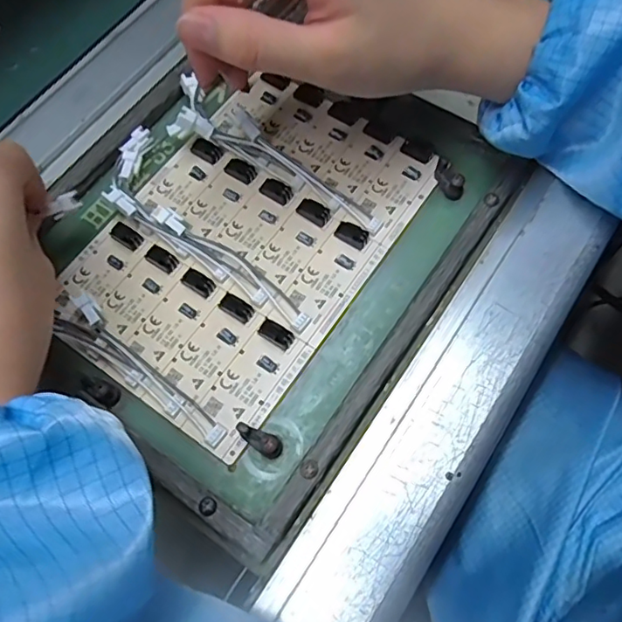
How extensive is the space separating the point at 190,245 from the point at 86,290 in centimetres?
5.6

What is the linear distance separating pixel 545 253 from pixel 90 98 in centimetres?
26.5

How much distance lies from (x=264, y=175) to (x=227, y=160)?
23mm

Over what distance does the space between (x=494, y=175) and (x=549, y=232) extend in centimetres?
4.4

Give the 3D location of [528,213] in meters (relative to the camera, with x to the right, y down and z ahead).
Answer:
(0.110, -0.049, 0.276)

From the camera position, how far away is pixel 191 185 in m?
0.298

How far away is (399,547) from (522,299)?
125mm

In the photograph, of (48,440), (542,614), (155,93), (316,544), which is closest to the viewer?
(48,440)

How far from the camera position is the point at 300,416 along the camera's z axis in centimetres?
24.8

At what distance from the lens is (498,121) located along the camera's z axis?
0.851ft

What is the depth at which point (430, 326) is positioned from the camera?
265 millimetres

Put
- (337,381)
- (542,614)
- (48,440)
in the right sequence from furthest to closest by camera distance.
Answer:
1. (542,614)
2. (337,381)
3. (48,440)

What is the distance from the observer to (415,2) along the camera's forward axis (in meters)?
0.218

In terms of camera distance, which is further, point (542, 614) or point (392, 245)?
point (542, 614)

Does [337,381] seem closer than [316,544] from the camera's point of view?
No

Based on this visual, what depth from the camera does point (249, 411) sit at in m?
0.250

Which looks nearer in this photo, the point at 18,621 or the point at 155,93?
the point at 18,621

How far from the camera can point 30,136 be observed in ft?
1.033

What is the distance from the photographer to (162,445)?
24.6cm

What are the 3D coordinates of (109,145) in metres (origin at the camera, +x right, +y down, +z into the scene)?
(-0.110, -0.091, 0.301)

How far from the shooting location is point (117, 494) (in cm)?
16.0

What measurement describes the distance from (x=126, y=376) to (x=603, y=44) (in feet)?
0.799

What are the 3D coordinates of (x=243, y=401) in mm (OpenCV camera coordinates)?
(-31, 42, 252)
